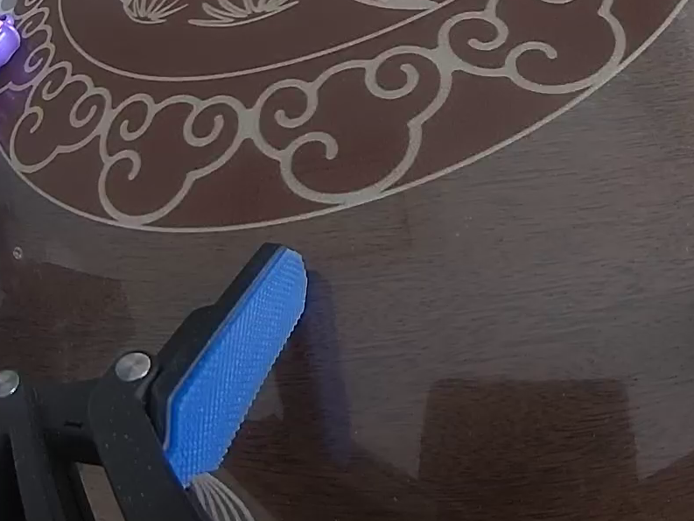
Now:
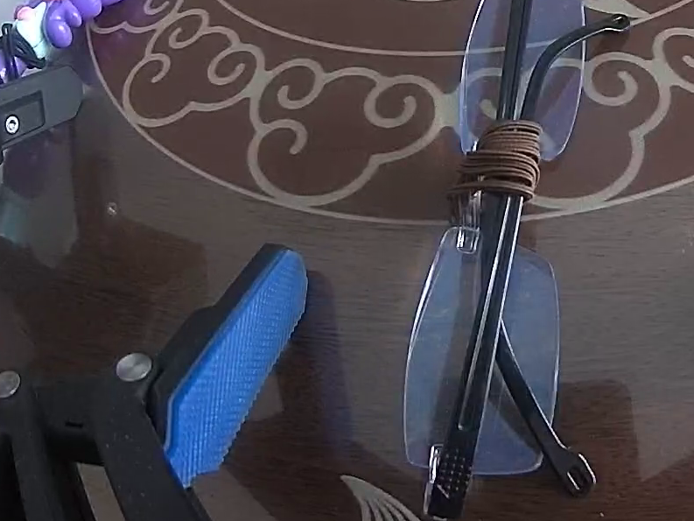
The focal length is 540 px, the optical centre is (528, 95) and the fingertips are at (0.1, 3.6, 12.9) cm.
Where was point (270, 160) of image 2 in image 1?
[114, 188]
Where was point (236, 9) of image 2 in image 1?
[92, 57]
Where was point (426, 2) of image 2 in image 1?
[238, 26]
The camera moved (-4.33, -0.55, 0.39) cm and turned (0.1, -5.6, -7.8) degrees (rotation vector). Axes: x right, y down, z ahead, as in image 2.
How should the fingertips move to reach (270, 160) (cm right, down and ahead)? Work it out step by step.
In image 1: (114, 188)
Lens distortion: too large to triangulate
Estimated depth: about 12.8 cm
Right of the camera: about -6.7 cm
Down from the camera: about 1.7 cm
Offset = (right, down, depth) - fingertips = (-6.7, 1.7, 12.8) - (0.1, 3.6, 12.9) = (-6.8, -1.9, -0.1) cm
Is that point where the fingertips would close? no
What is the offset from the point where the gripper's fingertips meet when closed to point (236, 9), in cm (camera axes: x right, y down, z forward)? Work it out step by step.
In image 1: (92, 57)
Lens distortion: too large to triangulate
Estimated depth: about 16.0 cm
Right of the camera: about -9.8 cm
Down from the camera: about -2.9 cm
Offset = (right, down, depth) - fingertips = (-9.8, -2.9, 16.0) - (0.1, 3.6, 12.9) = (-9.9, -6.5, 3.1) cm
Is that point where the fingertips would close? no
